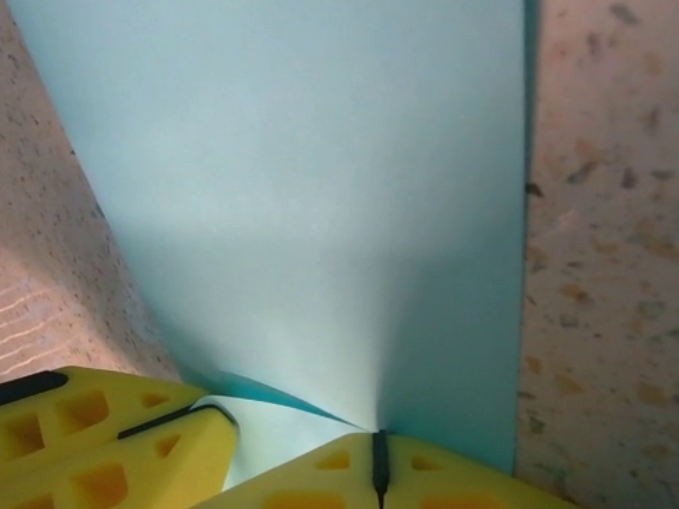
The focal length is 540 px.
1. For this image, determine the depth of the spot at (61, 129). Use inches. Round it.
6 in.
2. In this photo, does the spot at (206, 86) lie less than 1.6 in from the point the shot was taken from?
No.
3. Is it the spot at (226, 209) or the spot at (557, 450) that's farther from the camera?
The spot at (226, 209).
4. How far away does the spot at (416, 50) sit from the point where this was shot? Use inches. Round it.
2 in.
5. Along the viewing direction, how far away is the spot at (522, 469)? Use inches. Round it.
3 in.
